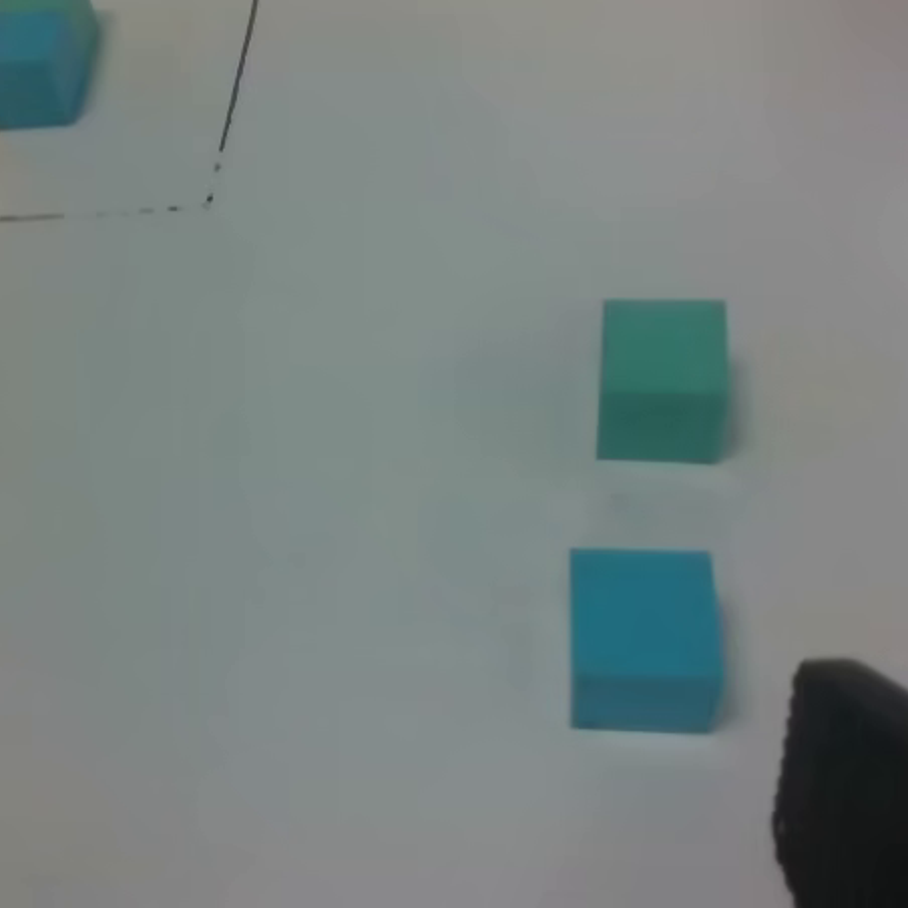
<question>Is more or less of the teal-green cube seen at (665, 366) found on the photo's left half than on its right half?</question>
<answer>less</answer>
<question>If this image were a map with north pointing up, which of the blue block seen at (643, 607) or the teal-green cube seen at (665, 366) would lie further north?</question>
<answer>the teal-green cube</answer>
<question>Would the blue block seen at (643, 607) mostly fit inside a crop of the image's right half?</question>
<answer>yes</answer>
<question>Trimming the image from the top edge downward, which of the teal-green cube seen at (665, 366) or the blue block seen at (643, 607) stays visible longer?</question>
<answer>the blue block</answer>
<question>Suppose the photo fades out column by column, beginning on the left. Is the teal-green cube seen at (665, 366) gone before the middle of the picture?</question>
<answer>no</answer>
